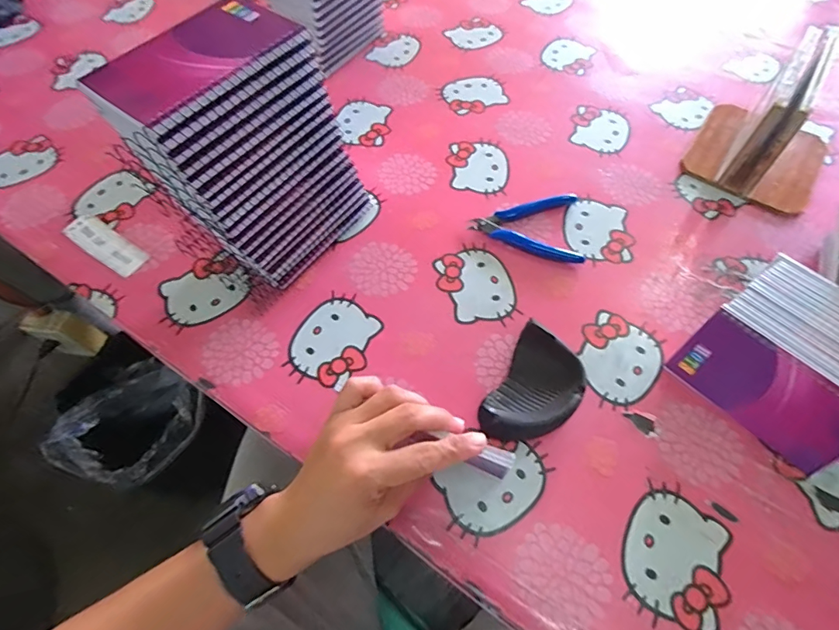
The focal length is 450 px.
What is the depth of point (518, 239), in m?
0.47
